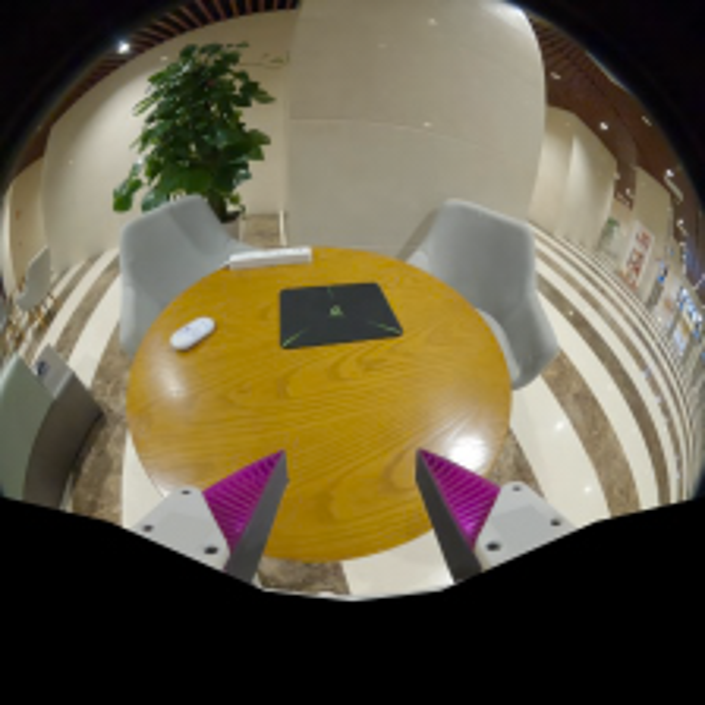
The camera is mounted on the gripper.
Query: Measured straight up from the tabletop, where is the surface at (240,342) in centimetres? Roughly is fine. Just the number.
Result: 0
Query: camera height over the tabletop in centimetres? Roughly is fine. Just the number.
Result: 36
